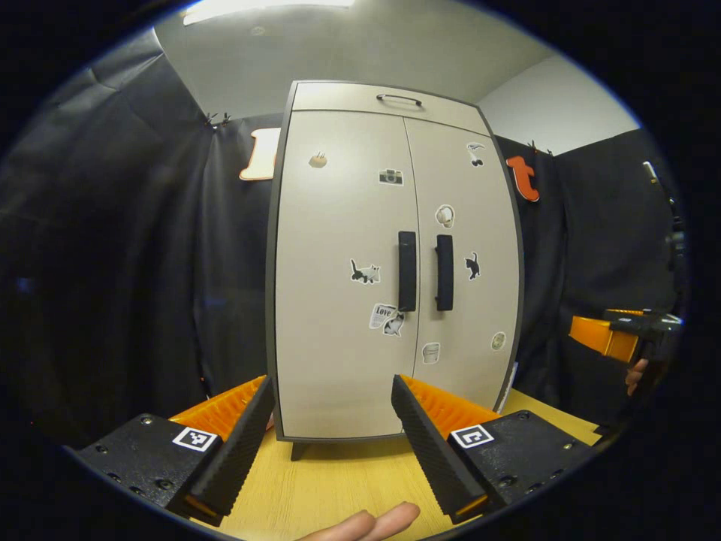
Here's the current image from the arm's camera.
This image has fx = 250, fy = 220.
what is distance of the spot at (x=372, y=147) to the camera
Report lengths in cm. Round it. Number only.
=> 41
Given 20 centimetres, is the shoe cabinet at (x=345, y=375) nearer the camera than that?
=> no
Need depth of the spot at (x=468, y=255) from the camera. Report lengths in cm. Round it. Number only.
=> 43
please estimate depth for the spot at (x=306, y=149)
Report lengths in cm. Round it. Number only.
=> 39
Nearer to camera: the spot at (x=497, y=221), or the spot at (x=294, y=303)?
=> spot at (x=294, y=303)
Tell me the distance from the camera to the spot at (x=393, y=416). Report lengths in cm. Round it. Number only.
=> 41
